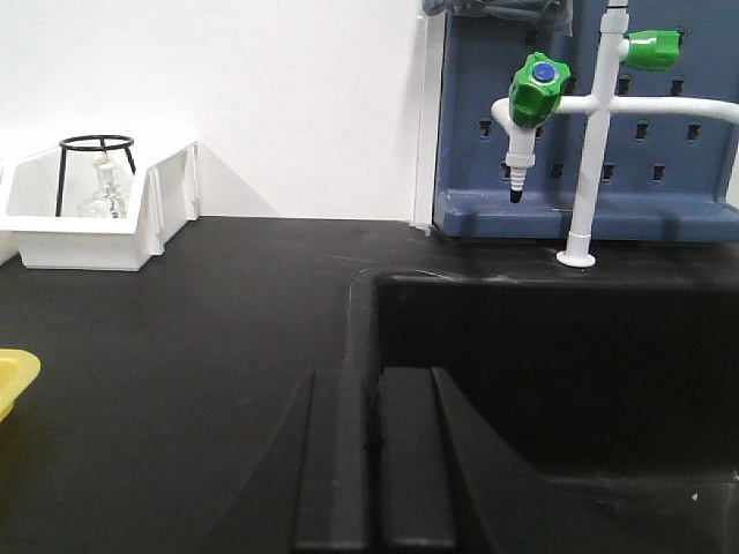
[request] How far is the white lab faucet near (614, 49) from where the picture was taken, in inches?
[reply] That's 23.6 inches.
